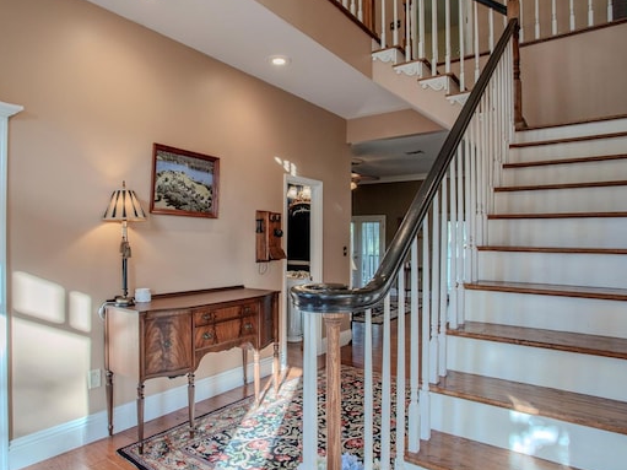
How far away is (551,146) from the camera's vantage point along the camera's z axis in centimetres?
299

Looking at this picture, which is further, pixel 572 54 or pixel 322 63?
pixel 572 54

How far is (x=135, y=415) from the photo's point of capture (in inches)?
110

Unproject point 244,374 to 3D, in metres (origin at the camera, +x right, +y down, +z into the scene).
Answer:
(-0.62, 1.24, 3.63)

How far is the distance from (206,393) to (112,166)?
1.91 metres

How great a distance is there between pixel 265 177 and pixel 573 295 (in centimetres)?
274

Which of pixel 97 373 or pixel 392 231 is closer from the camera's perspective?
pixel 97 373

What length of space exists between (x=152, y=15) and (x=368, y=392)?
275 cm

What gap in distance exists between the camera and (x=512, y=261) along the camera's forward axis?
7.75 feet

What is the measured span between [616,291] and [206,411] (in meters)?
2.62

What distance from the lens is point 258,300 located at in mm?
3160

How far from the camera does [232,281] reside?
3.63 metres

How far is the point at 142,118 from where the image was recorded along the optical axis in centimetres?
289

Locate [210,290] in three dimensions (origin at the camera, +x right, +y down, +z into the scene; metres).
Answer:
(-0.86, 0.46, 3.38)

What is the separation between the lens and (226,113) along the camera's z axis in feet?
11.7

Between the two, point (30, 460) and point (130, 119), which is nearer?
point (30, 460)

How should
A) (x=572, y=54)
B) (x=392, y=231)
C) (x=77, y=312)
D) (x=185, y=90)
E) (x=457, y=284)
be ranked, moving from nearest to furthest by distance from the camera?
(x=457, y=284), (x=77, y=312), (x=185, y=90), (x=572, y=54), (x=392, y=231)

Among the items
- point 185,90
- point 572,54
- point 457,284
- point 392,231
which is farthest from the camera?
point 392,231

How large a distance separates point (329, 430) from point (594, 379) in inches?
46.5

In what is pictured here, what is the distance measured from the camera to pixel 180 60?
316 centimetres

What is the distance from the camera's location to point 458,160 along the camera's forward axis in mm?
2097

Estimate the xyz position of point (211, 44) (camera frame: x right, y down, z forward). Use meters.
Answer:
(-0.79, -1.46, 3.17)

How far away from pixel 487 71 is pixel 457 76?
1715 mm
